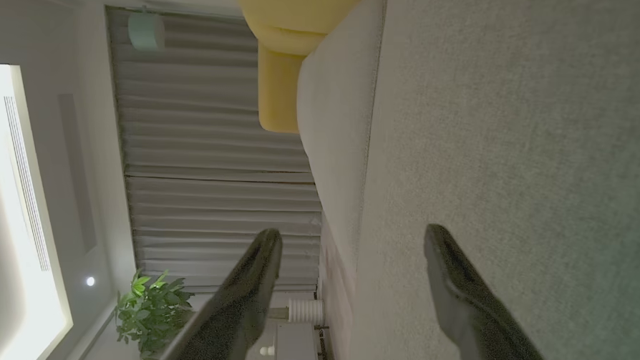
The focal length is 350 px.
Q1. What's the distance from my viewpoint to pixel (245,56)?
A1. Roughly 3.60 m from the viewpoint.

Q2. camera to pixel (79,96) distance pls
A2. 3.54 m from the camera.

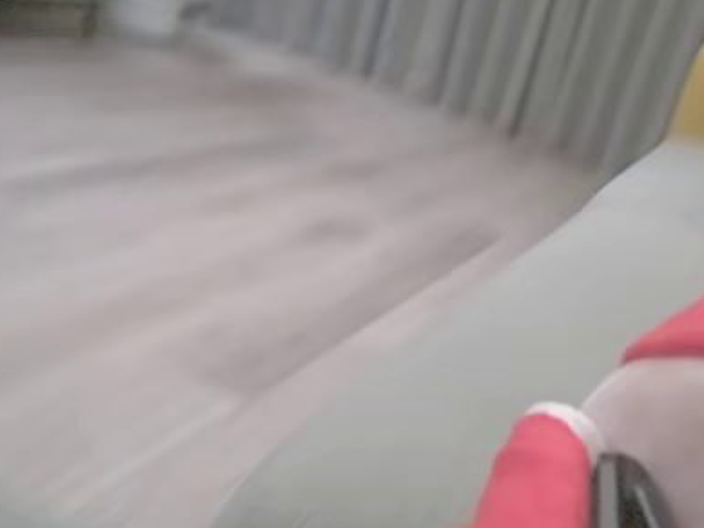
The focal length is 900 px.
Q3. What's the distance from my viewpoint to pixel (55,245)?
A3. Roughly 1.66 m from the viewpoint.

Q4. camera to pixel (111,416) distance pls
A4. 1.20 m from the camera.

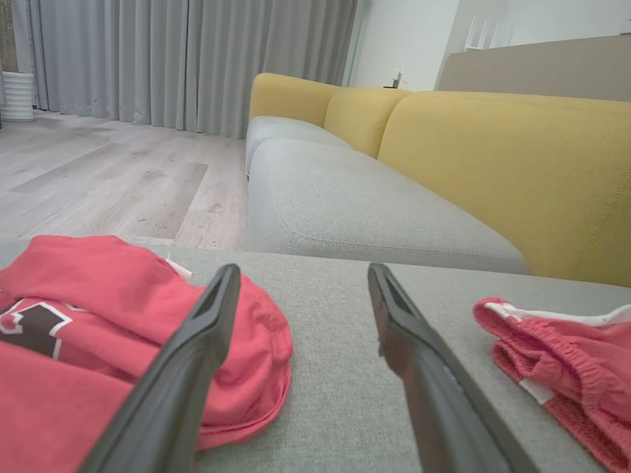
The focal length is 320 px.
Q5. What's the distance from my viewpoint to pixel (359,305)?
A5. Roughly 0.31 m from the viewpoint.

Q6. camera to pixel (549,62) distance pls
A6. 1.13 m from the camera.

